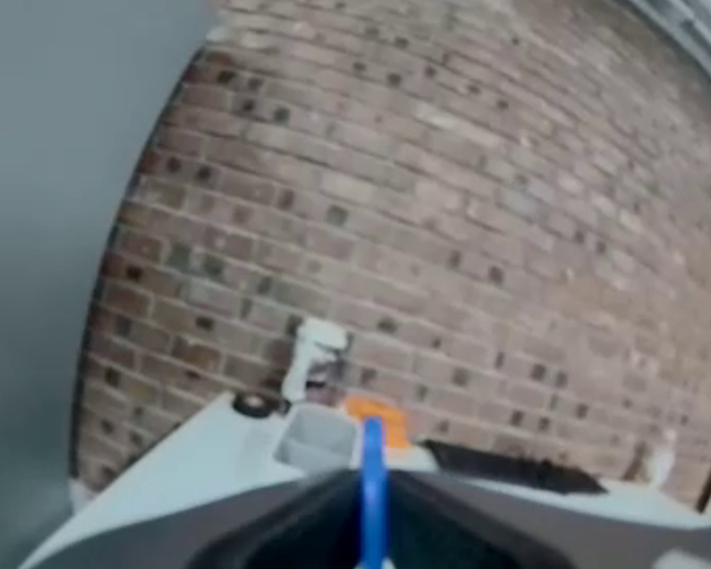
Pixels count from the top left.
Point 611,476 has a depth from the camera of 64.7 cm.
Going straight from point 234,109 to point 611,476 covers 135.4 cm.
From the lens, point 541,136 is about 67.4 cm away.
